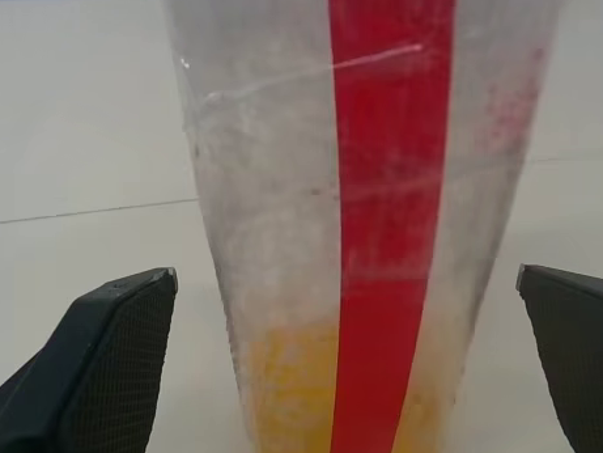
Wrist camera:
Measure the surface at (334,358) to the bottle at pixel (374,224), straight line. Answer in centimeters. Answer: 2.6
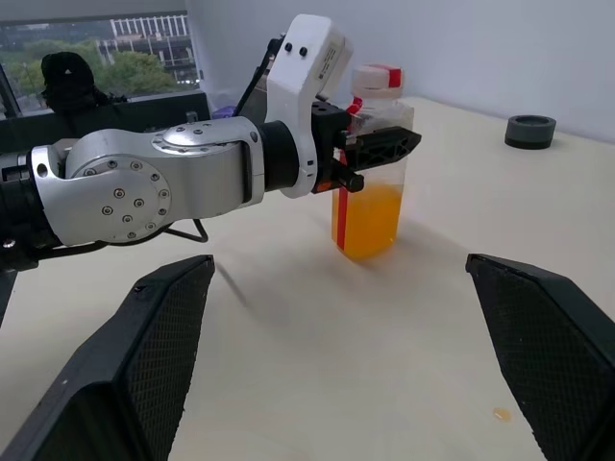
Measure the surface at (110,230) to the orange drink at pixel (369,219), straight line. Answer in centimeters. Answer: 20.3
